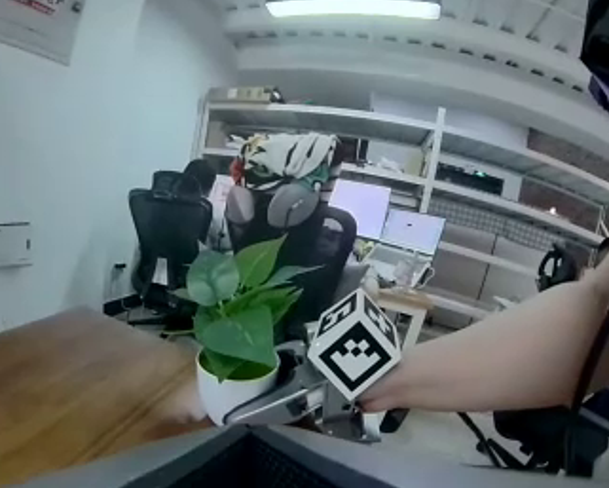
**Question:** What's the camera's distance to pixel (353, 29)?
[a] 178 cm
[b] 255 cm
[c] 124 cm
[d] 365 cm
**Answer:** b

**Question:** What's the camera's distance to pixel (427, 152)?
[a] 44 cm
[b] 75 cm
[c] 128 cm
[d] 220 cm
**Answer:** d

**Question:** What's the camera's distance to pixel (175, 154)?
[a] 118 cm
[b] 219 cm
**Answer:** b

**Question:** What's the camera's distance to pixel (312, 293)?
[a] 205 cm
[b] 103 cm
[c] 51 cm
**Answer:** b

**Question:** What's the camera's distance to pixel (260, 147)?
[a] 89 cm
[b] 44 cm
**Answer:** a

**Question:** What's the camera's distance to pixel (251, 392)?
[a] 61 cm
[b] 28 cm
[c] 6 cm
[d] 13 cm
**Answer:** b

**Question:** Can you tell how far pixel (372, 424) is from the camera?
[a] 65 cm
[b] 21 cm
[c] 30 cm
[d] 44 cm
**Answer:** c

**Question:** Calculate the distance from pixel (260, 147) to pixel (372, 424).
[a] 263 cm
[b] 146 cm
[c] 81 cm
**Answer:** c

